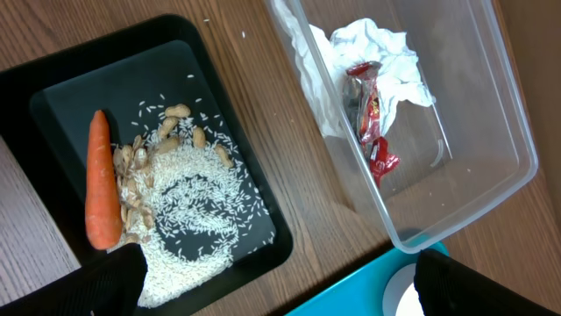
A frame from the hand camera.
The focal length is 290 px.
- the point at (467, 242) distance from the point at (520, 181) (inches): 6
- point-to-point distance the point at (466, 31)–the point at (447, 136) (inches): 5
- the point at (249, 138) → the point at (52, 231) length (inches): 9
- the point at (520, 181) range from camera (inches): 12
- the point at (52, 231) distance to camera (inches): 11
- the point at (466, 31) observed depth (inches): 12
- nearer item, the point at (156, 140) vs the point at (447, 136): point at (156, 140)
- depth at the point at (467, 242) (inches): 16
